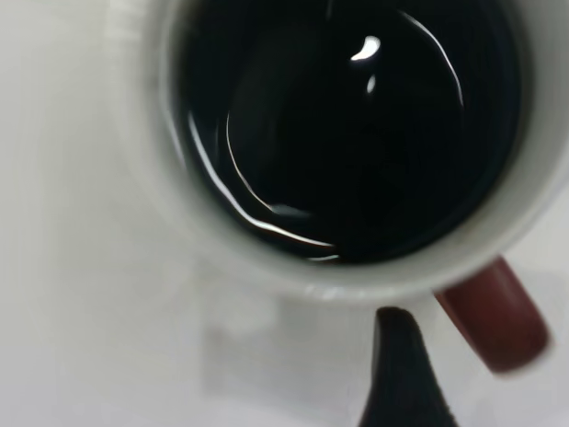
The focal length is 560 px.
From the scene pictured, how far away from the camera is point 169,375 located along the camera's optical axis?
221 mm

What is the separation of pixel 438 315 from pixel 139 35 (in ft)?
0.493

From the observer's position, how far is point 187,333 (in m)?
0.219

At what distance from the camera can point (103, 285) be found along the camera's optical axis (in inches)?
8.63

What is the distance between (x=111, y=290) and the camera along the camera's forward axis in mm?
219

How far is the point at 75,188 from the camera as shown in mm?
215

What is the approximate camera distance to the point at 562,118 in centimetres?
19.5

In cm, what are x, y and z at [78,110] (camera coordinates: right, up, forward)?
(-7.6, 3.8, 21.1)

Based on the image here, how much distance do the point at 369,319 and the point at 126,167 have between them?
107 mm

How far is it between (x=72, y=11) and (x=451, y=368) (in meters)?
0.192

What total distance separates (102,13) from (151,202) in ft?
0.231

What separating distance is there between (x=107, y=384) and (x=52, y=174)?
8.4 centimetres

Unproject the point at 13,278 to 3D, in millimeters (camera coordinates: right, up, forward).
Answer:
(-105, -25, 223)

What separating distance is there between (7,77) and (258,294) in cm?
12.3

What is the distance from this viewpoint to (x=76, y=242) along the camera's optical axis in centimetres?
21.8

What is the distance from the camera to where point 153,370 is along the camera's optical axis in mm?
222

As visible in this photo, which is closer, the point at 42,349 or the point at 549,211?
the point at 549,211

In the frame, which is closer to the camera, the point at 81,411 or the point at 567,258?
the point at 567,258

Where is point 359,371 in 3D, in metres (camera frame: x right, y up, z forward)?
(0.029, -0.060, 0.215)

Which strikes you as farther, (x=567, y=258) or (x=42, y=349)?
(x=42, y=349)

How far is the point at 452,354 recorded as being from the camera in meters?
0.211
